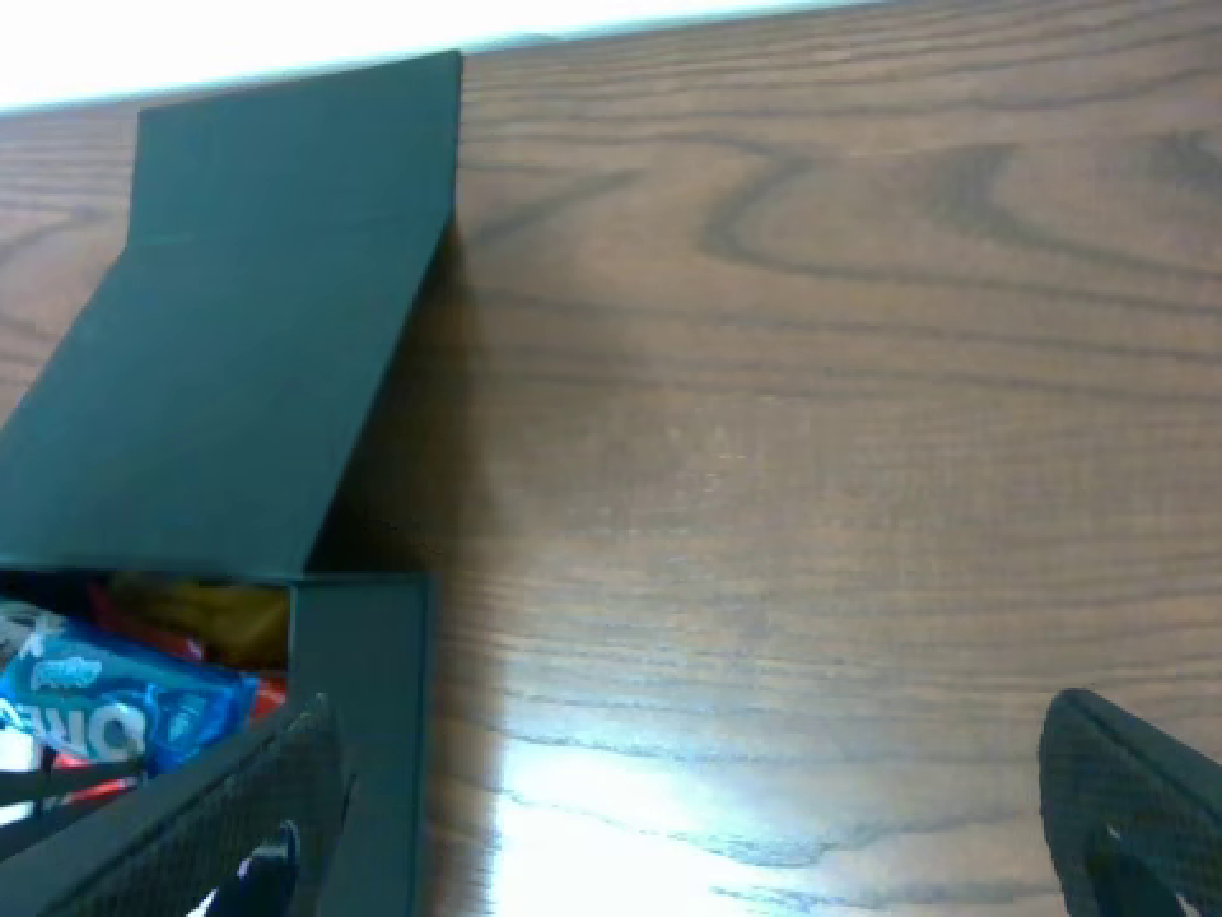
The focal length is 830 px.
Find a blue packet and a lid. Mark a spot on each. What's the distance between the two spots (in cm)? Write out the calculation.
Blue packet: pixel (85, 689), depth ≈ 28.5 cm
Lid: pixel (164, 462), depth ≈ 33.5 cm
Difference across the image ≈ 7.8 cm
Depth difference = 33.5 - 28.5 = 5.0 cm
Straight-line distance = sqrt(difference across the image^2 + depth difference^2) = sqrt(7.8^2 + 5.0^2) = 9.3 cm
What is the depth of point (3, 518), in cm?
34.1
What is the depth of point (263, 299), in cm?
37.8
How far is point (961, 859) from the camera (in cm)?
28.7
